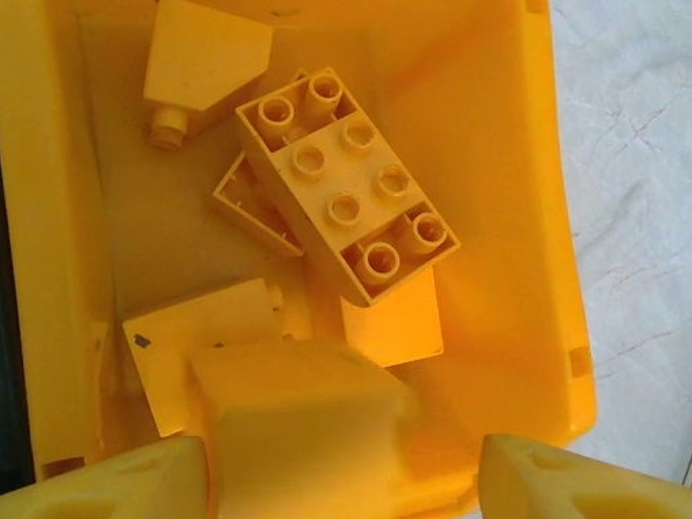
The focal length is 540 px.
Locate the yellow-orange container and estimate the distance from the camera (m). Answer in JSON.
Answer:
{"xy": [551, 207], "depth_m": 0.131}

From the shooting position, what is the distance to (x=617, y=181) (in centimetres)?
23.8

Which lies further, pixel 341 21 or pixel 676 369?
pixel 676 369

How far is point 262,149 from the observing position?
0.140 m

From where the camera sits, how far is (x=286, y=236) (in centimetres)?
16.2

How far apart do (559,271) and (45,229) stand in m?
0.112

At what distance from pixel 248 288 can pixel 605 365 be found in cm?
16.9

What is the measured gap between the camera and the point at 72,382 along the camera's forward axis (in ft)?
0.297

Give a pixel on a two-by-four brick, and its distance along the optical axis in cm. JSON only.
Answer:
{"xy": [346, 187], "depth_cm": 14.1}

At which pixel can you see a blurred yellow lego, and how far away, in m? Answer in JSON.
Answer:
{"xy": [305, 439], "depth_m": 0.106}

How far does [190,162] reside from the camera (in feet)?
0.565

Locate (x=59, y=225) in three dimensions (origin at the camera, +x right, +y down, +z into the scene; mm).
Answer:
(-49, -6, 90)

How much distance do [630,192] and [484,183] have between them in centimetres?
12.9

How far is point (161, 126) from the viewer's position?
0.472ft

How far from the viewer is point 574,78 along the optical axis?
231 mm

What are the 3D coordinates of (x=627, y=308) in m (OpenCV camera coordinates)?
(0.125, 0.022, 0.239)

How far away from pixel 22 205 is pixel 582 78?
0.224 m

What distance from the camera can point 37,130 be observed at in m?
0.090

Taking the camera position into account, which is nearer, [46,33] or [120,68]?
[46,33]
